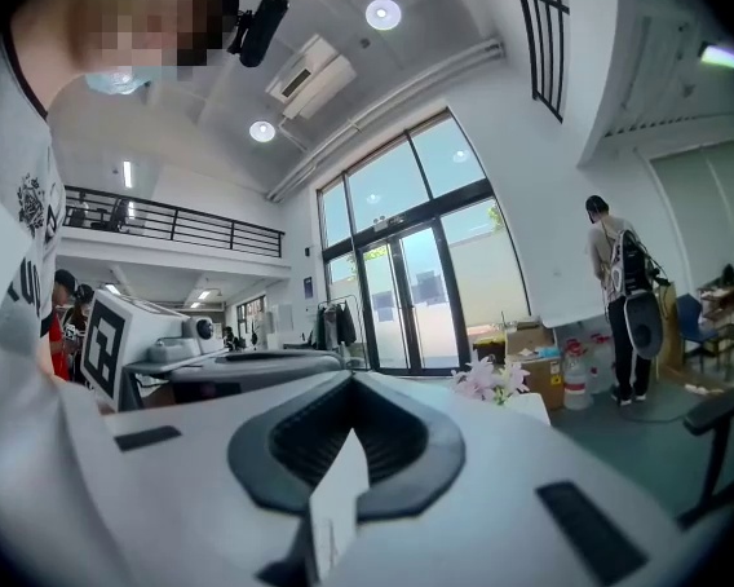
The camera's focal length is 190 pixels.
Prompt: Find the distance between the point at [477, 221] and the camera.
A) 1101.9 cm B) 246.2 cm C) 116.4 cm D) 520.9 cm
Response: B

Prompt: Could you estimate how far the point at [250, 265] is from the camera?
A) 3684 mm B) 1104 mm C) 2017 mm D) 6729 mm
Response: A

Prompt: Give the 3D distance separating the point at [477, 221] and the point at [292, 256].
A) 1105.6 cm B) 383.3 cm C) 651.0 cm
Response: B

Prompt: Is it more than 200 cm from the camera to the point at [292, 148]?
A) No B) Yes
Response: B

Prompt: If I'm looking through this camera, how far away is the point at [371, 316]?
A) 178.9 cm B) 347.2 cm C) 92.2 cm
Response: B

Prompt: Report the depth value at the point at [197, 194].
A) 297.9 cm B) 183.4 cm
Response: A

